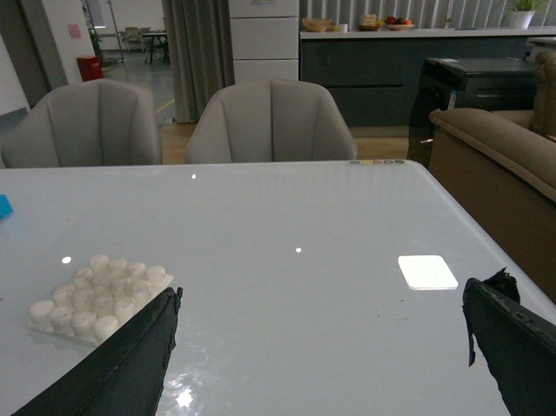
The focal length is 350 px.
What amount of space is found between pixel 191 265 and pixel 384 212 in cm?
36.9

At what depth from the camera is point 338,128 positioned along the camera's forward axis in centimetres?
95.2

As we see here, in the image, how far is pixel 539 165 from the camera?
3.361 feet

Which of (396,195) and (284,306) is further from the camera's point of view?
(396,195)

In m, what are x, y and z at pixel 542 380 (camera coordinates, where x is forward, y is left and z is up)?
(0.072, -0.056, -0.037)

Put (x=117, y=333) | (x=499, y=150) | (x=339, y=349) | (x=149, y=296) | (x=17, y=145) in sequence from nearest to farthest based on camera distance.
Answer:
(x=117, y=333) → (x=339, y=349) → (x=149, y=296) → (x=17, y=145) → (x=499, y=150)

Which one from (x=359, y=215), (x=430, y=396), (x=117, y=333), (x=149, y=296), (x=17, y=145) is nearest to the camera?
(x=117, y=333)

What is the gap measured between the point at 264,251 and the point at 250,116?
21.90 inches

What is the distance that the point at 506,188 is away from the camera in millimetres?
1128

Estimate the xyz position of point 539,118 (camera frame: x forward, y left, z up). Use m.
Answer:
(1.478, -1.125, 0.385)

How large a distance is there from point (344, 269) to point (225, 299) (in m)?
0.179

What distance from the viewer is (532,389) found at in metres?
0.076

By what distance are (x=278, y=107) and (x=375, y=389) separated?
2.688ft

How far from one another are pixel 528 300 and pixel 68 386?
541mm

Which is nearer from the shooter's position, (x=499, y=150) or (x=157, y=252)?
(x=157, y=252)

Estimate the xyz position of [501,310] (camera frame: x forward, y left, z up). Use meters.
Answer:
(0.082, -0.054, -0.025)

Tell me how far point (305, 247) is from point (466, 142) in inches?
43.61

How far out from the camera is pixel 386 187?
0.756 metres

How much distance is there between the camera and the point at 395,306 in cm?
45.0

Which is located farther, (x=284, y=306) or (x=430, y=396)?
(x=284, y=306)

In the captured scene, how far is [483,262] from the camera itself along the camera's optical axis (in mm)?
522

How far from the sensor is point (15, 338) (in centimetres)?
41.4

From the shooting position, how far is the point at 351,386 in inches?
13.94
